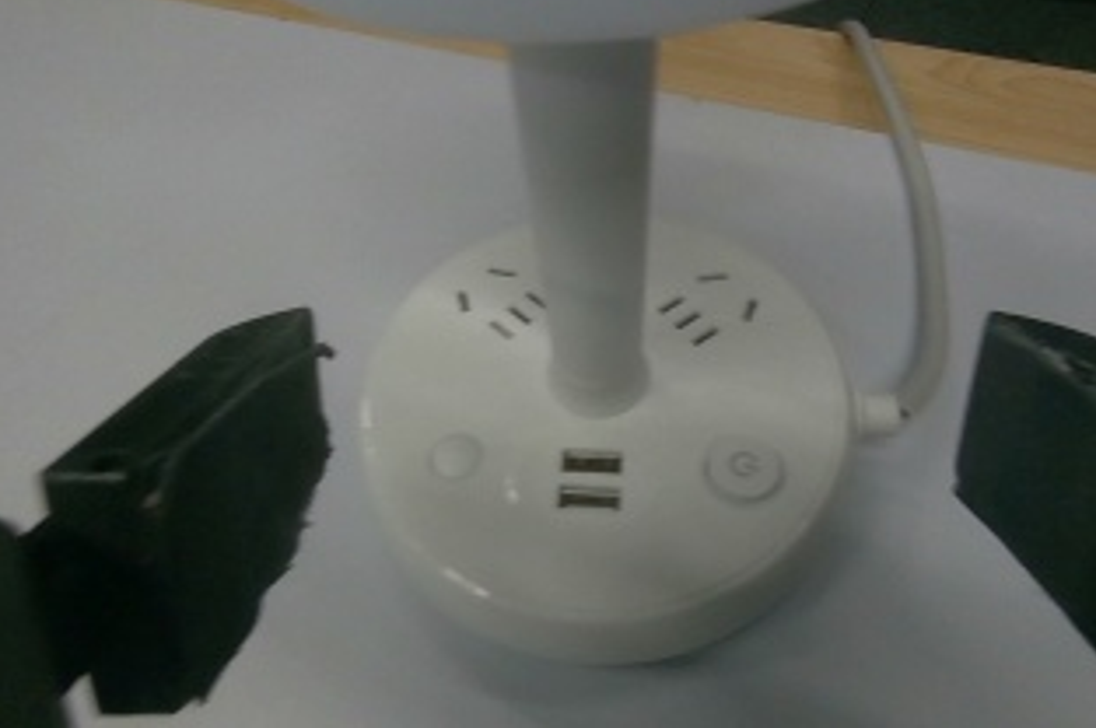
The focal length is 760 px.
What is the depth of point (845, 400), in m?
0.173
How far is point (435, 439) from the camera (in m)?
0.172
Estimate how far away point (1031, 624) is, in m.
0.166
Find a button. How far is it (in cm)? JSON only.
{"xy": [747, 467], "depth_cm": 16.2}
